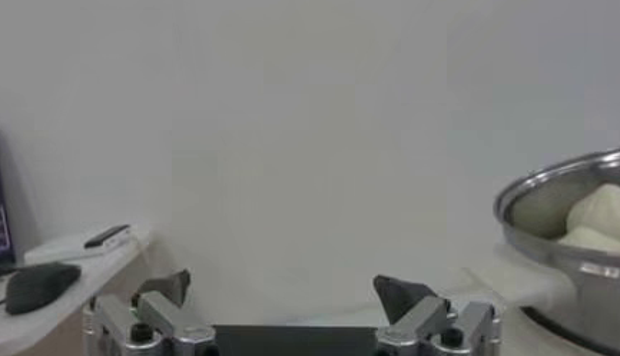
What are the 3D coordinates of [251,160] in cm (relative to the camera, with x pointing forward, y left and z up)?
(74.3, 9.5, 2.7)

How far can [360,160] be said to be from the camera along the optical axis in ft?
2.388

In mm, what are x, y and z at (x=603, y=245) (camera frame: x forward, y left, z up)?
(418, -245, -56)

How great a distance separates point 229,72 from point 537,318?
1.741 feet

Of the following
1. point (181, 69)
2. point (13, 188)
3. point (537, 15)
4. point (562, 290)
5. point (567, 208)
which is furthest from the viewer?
point (13, 188)

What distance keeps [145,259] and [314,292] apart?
0.291 meters

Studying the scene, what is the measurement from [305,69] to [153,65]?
245 millimetres

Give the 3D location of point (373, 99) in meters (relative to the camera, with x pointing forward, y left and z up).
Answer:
(0.711, -0.092, 0.117)

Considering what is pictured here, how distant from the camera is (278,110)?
727mm

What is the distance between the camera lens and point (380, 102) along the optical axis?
710 millimetres

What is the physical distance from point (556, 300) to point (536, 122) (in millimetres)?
421

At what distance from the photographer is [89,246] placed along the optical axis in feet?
2.253

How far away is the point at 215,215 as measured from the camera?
2.506 ft

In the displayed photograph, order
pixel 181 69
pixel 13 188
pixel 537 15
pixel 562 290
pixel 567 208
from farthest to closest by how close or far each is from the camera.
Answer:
pixel 13 188 → pixel 181 69 → pixel 537 15 → pixel 567 208 → pixel 562 290

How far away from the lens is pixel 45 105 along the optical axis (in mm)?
760

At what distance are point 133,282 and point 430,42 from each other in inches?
24.23

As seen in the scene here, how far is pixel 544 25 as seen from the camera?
66.8cm

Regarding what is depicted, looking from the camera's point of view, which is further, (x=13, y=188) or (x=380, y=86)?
(x=13, y=188)

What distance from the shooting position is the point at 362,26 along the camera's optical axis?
2.276 ft

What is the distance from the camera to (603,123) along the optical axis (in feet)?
2.238

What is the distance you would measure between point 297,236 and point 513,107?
0.369 m

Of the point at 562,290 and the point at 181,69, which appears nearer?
the point at 562,290

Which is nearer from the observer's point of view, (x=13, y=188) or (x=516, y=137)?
(x=516, y=137)
